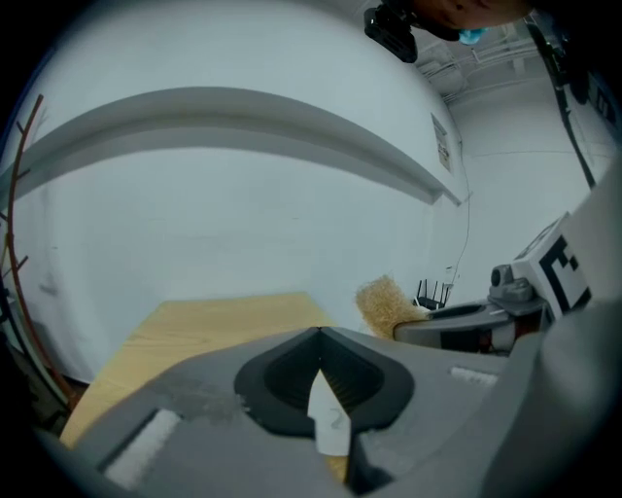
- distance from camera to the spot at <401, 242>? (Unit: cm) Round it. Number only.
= 93
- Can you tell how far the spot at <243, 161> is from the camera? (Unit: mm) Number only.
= 481
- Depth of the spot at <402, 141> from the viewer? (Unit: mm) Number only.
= 623
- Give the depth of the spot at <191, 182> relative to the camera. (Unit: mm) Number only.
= 413
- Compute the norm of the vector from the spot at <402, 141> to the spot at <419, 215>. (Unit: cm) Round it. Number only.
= 60
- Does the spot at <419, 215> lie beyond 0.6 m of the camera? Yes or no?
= yes
